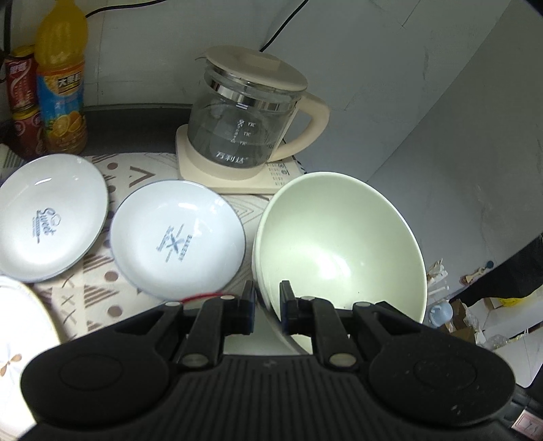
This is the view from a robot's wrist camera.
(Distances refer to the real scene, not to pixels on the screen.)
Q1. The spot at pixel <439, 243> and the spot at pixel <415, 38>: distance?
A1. 67.6 centimeters

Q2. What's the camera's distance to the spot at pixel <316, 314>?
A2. 9.1 centimeters

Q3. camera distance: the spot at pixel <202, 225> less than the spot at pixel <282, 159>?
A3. yes

